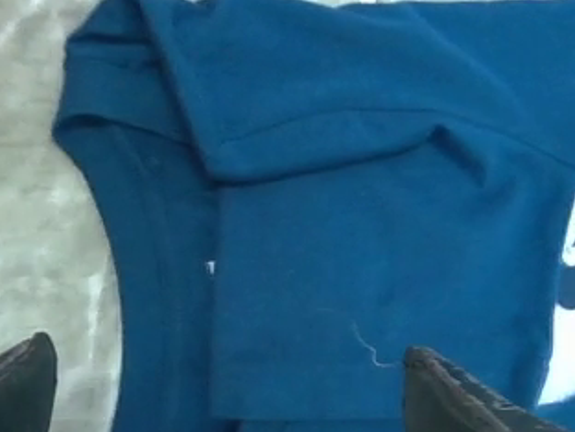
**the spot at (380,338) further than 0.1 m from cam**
yes

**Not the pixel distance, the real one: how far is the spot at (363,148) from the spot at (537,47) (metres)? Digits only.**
0.125

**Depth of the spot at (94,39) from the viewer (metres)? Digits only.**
0.289

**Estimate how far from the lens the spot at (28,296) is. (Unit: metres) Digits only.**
0.272

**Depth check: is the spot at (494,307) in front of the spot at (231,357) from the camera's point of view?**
no

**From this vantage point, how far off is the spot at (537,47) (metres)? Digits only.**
0.385

